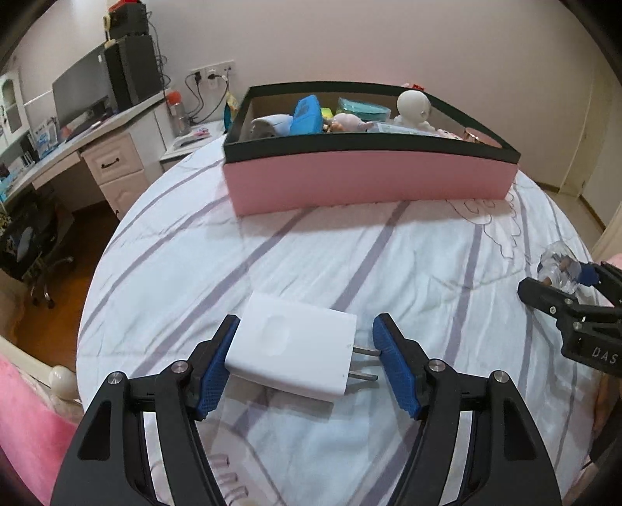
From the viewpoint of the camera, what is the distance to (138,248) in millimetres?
154

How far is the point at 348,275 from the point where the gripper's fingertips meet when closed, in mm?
35

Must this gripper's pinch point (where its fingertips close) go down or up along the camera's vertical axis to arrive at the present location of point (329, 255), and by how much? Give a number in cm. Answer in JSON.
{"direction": "up", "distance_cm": 3.5}

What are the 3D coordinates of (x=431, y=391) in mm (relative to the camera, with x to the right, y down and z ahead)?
(42, 45, 62)

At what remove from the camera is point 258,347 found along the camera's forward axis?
0.090 metres

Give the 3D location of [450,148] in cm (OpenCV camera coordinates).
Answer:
(11.3, -8.3, 14.8)

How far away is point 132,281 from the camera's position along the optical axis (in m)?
0.134

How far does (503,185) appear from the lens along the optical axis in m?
0.176

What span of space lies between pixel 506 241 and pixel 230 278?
0.218m

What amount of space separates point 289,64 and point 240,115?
1.129m

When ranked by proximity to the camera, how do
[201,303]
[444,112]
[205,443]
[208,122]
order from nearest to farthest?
[205,443] → [201,303] → [444,112] → [208,122]

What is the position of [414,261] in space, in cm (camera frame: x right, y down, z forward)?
(7.0, 0.4, 14.2)

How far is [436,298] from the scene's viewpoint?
12.3 cm

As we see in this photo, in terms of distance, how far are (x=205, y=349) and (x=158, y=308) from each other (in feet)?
0.207

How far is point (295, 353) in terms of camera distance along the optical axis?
8.9cm

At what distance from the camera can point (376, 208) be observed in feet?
0.582

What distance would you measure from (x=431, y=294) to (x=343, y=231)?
0.071 m

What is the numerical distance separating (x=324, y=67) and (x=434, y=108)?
3.404ft

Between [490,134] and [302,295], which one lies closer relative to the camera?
[302,295]

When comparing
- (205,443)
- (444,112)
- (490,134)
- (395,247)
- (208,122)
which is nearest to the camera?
(205,443)

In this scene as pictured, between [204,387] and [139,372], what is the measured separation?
2.62 inches

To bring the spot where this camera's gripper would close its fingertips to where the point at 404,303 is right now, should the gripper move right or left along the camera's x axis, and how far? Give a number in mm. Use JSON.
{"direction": "right", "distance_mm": 55}

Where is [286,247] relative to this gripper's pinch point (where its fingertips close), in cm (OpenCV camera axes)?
(-1.1, -4.0, 2.2)

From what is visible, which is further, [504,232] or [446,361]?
[504,232]

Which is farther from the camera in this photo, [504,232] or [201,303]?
[504,232]

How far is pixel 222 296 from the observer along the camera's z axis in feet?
0.421

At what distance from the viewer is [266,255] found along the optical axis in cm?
14.8
